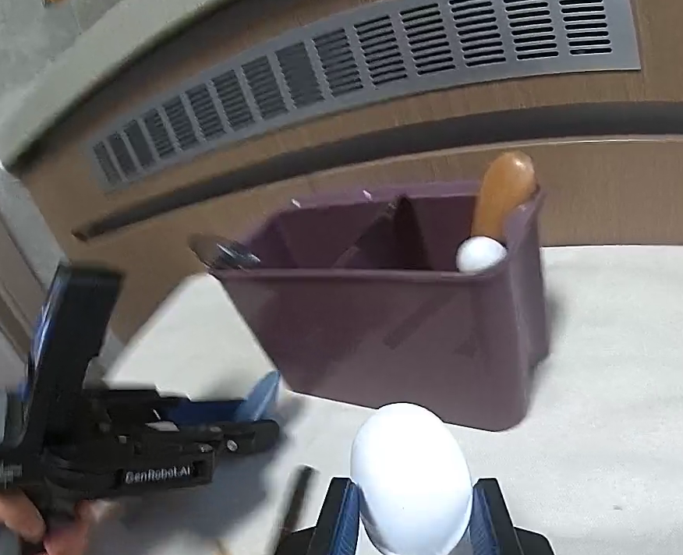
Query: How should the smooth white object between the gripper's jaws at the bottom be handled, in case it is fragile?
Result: Hold it gently, without squeezing hard.
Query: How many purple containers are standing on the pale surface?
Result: There is one purple container.
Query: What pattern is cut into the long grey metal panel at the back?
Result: Rows of narrow parallel slots
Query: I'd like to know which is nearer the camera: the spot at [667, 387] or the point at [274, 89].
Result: the spot at [667, 387]
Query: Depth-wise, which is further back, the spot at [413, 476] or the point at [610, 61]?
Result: the point at [610, 61]
